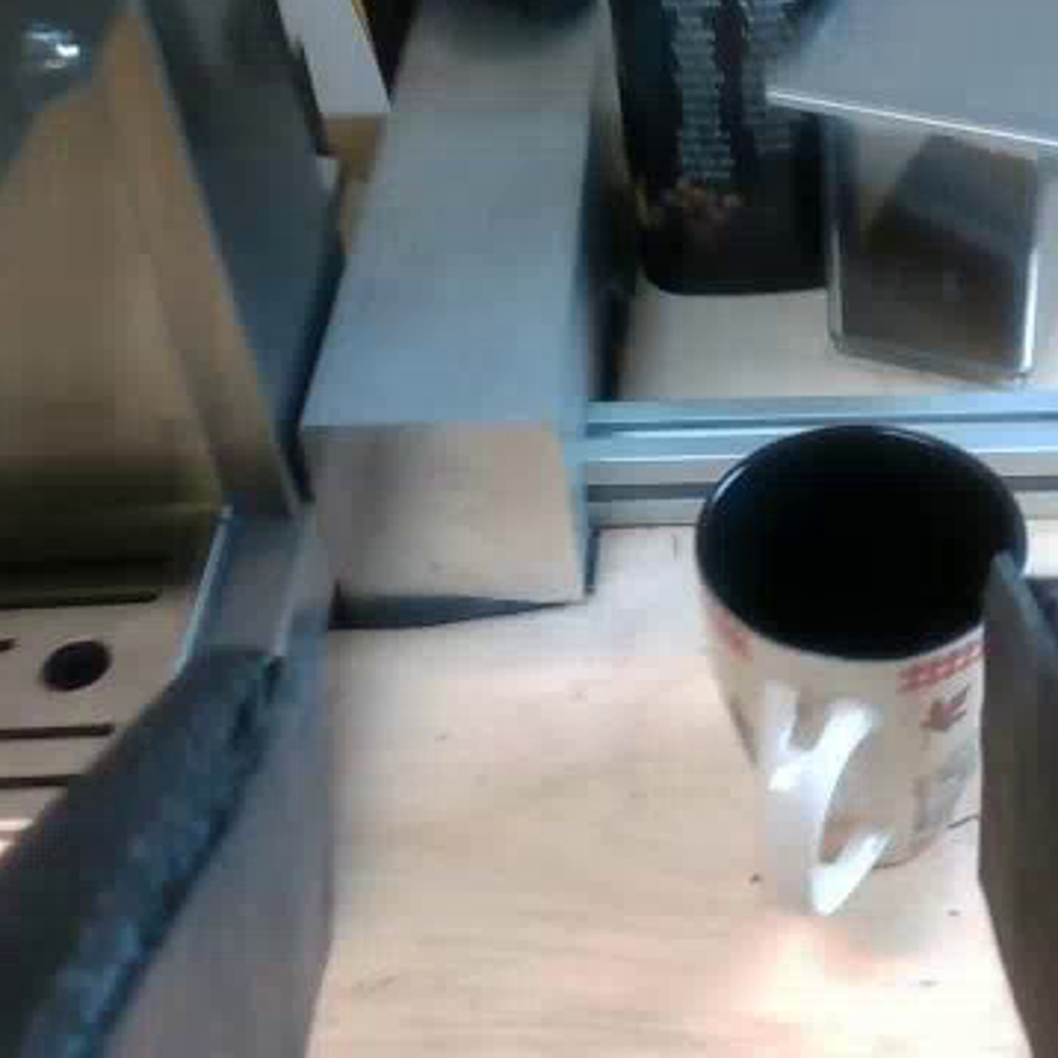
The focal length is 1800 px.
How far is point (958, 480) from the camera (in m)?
0.461
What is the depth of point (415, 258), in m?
0.588
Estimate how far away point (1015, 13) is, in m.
0.586
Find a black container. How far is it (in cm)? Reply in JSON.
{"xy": [719, 25], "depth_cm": 61.7}
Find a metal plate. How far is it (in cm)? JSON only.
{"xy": [1047, 13], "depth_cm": 58.4}
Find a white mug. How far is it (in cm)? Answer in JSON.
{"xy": [882, 678], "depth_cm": 41.5}
